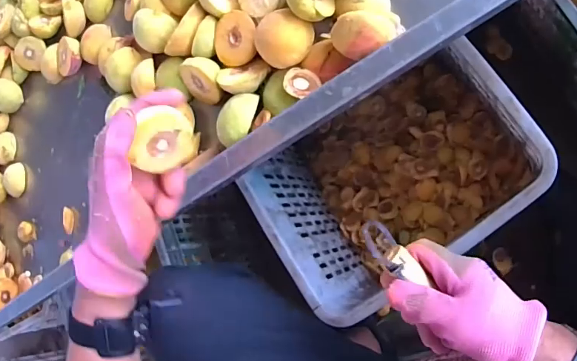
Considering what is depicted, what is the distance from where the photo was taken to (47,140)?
2.248 ft

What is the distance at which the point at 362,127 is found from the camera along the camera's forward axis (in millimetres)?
815

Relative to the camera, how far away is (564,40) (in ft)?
1.914

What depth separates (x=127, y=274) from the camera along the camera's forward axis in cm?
35.0

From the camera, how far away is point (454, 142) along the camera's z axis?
679 mm

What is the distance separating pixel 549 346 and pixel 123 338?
0.342m

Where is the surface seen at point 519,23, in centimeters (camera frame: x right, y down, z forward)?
(39.2, -26.2, 67.3)

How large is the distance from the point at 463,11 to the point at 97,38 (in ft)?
1.613

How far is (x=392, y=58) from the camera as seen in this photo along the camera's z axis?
376 millimetres

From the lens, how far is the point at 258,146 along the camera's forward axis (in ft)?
1.432

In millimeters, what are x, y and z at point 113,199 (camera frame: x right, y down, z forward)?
(-133, 17, 330)

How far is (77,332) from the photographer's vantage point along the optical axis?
1.132 ft

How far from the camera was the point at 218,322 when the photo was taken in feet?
1.578

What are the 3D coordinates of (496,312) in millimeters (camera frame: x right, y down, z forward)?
(153, 105, 312)

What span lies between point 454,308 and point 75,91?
609 mm

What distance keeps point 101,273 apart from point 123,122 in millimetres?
120
